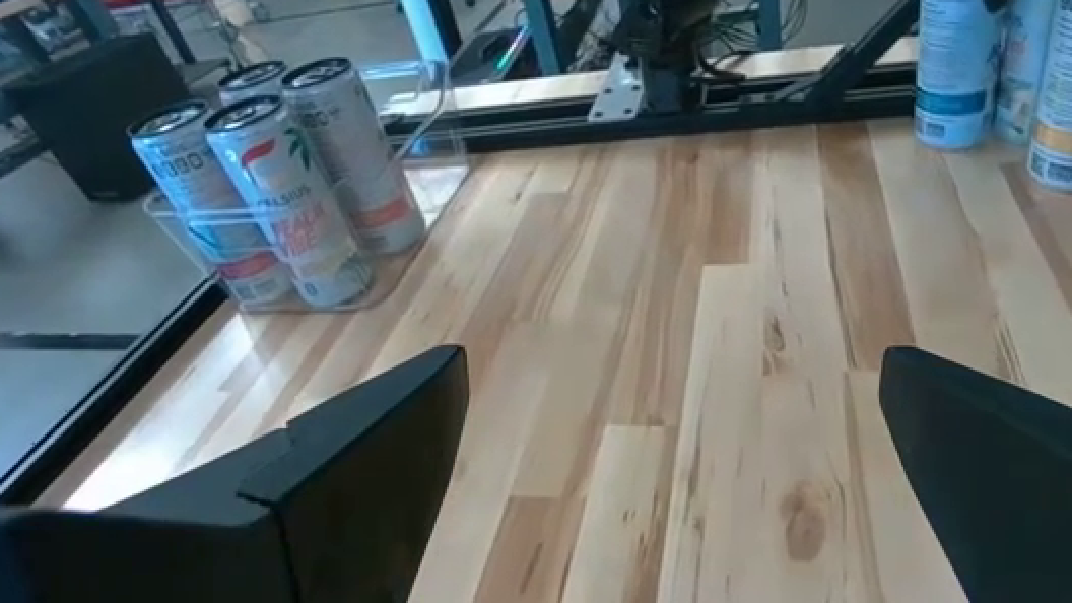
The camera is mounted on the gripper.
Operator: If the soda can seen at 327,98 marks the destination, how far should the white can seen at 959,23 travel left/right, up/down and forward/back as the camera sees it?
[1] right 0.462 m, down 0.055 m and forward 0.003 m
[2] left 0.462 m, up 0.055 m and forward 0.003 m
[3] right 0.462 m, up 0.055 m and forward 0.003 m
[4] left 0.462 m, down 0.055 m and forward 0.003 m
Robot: 4
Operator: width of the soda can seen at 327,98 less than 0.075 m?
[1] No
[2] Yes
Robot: 2
